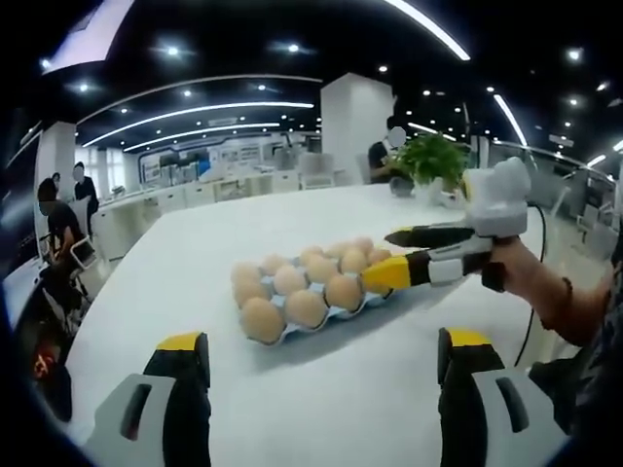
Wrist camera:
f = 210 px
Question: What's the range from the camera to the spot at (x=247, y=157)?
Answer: ~5.00 m

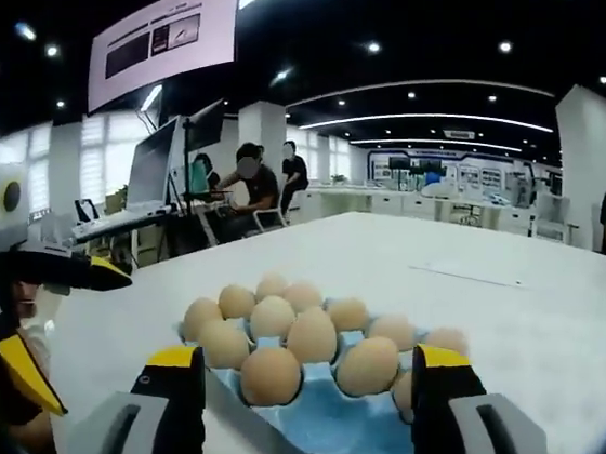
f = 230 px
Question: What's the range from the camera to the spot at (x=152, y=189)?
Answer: ~0.53 m

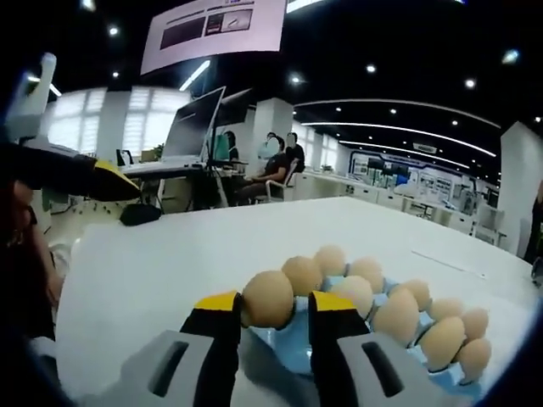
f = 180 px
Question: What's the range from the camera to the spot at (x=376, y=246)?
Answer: ~0.34 m

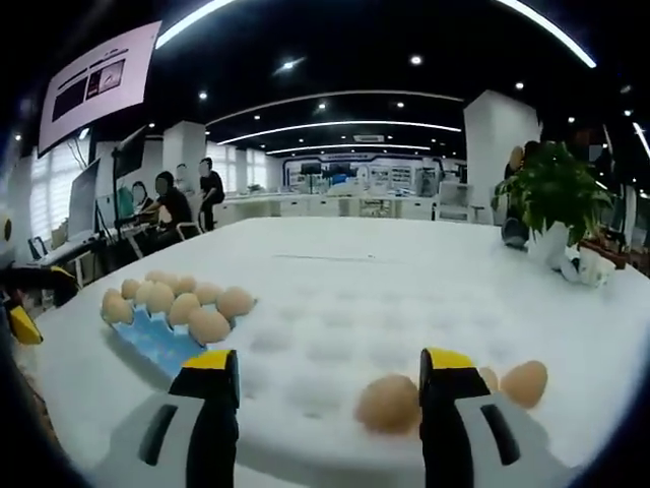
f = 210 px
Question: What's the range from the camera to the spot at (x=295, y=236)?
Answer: ~0.69 m

